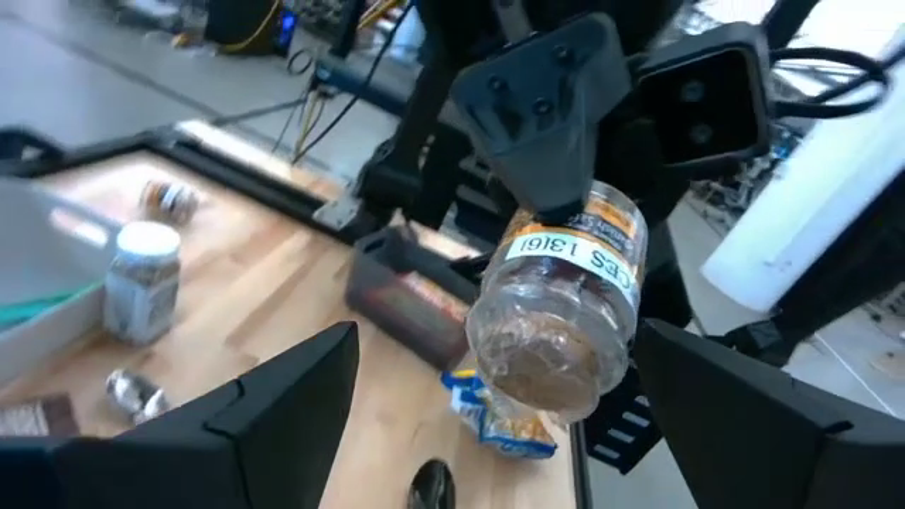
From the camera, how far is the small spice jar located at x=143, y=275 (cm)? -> 38.4 cm
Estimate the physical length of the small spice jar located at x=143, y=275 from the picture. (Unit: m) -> 0.115 m
